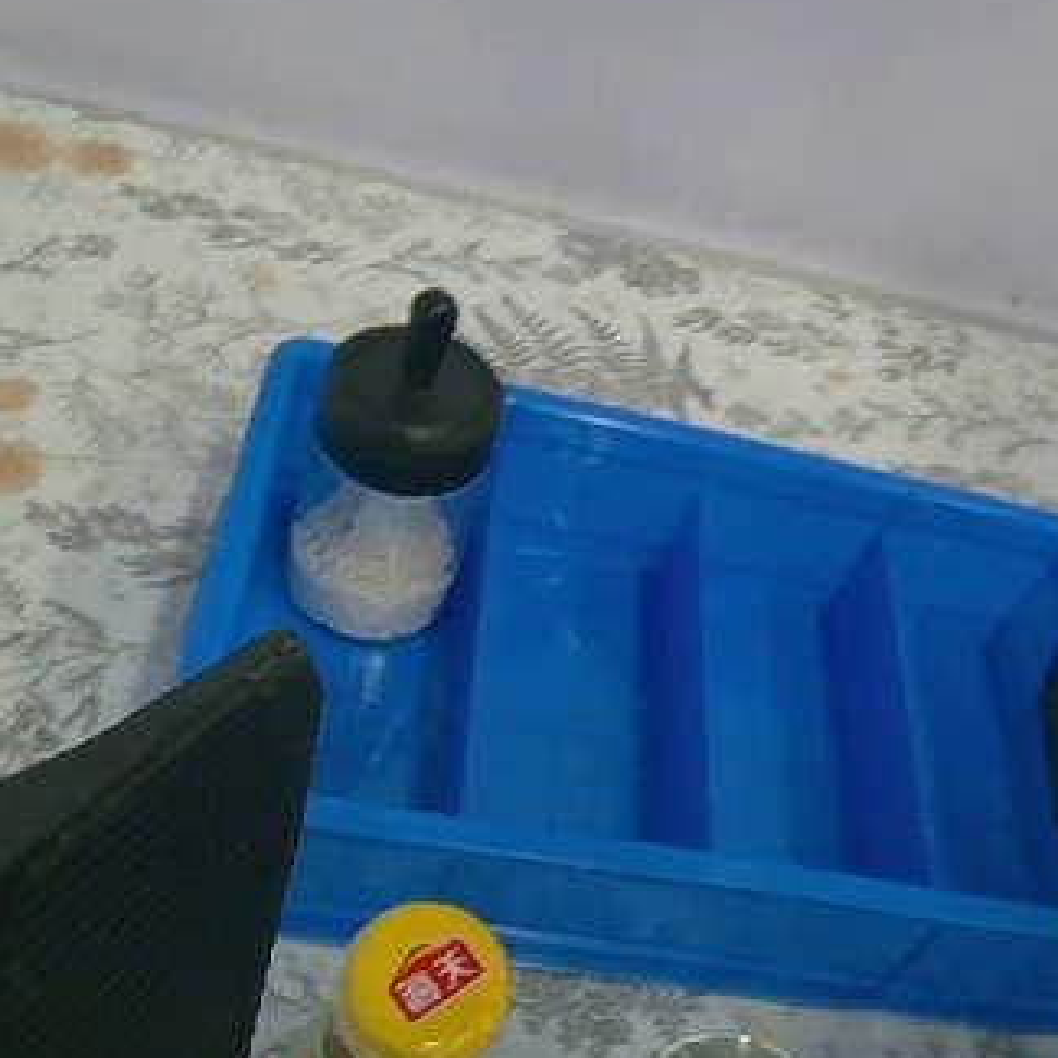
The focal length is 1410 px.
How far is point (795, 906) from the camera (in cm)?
44.5
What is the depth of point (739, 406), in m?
0.714
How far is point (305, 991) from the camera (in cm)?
44.9
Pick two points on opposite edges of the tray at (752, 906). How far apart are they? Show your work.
True size ≈ 20.7 cm
Edge pixels: (620, 973), (689, 425)
Size in the image = √((689 - 620)² + (973 - 425)²) = 552 px
